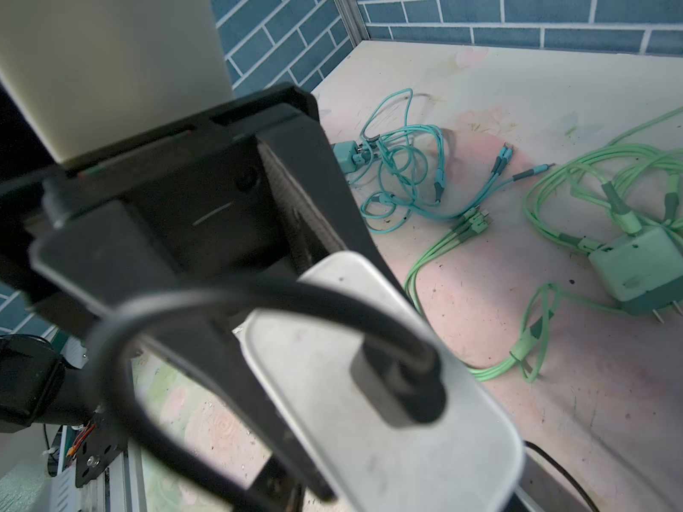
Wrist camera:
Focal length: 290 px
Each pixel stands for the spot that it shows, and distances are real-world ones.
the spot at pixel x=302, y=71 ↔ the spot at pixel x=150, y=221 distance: 72.3 cm
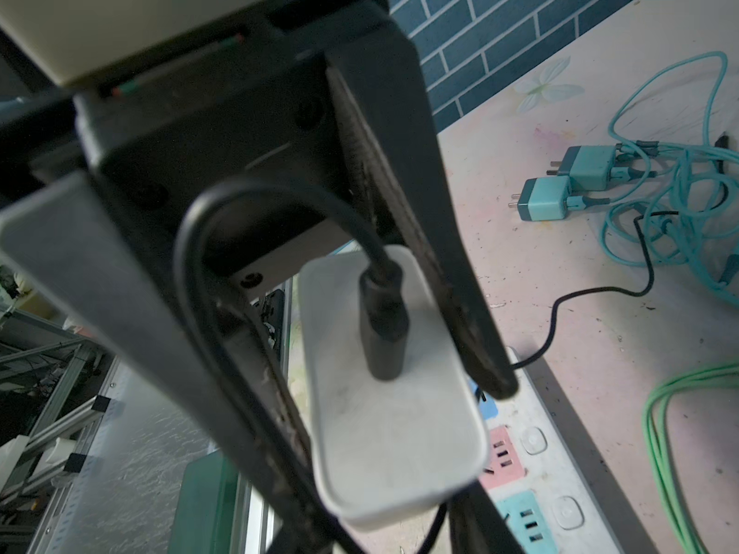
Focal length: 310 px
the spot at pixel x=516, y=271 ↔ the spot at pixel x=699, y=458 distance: 19.2 cm
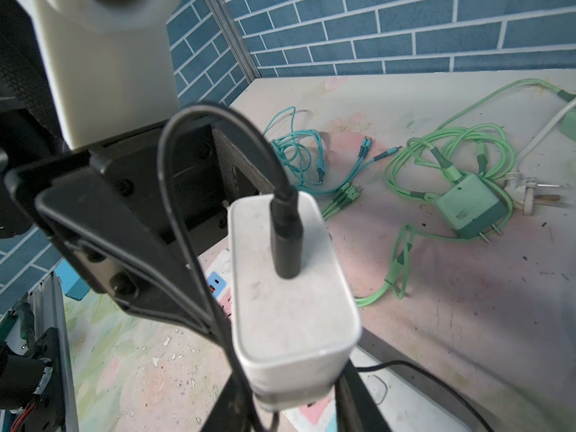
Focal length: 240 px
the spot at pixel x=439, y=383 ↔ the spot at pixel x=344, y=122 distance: 37.6 cm
